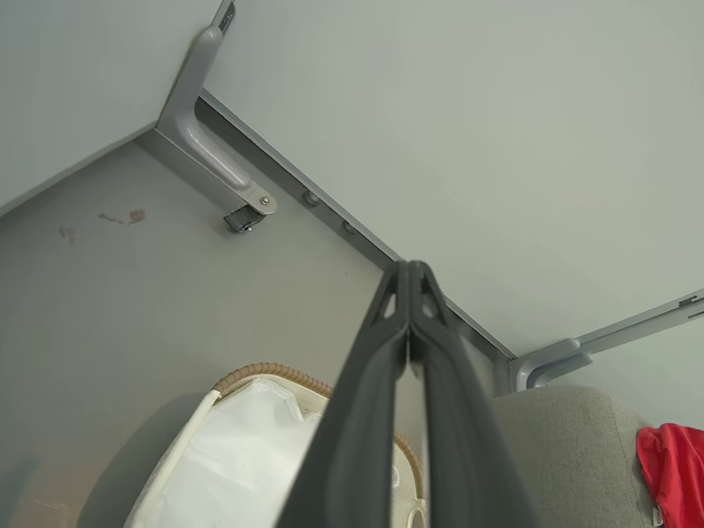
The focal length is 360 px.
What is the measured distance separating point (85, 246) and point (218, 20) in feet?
1.109

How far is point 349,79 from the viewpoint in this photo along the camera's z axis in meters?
0.560

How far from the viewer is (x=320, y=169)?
2.252ft

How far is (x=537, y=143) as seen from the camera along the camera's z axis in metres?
0.542

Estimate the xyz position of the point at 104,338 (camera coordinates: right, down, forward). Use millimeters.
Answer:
(-297, 90, 462)

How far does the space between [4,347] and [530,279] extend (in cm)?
81.8

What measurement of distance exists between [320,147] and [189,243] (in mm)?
276

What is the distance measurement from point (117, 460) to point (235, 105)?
55.1cm

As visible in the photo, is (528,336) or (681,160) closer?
(681,160)

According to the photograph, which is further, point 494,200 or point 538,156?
point 494,200

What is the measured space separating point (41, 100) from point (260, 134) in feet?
1.261

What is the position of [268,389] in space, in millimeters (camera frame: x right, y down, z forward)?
(-90, 138, 411)

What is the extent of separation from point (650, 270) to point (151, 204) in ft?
2.990

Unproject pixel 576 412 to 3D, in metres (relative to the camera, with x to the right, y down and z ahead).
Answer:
(0.358, 0.240, 0.532)

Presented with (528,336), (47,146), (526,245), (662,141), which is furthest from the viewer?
(528,336)

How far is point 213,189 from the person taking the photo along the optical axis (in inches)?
25.80

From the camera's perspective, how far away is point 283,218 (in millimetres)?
731

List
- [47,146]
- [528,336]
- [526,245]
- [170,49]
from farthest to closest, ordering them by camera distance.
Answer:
[528,336] > [526,245] > [170,49] > [47,146]

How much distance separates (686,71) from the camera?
16.31 inches

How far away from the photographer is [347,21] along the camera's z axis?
19.94 inches

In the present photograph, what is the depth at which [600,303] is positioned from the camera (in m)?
0.719

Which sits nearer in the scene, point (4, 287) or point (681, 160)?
point (4, 287)

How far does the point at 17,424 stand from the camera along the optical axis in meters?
0.380
